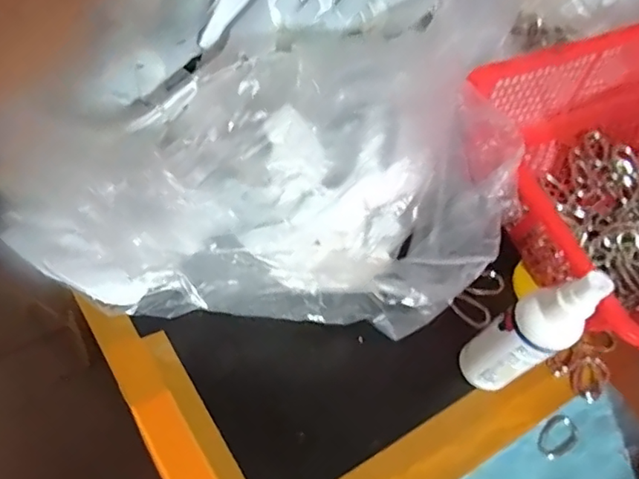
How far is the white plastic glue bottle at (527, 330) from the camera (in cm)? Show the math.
Edge pixels: (460, 373), (613, 283)
Actual span ~ 11.1 cm
Span in the image = sqrt((613 - 460)**2 + (373 - 283)**2) = 178 px
Focal length ~ 540 px
Depth = focal length * actual span / span in the image = 540 * 11.1 / 178 = 33.7 cm
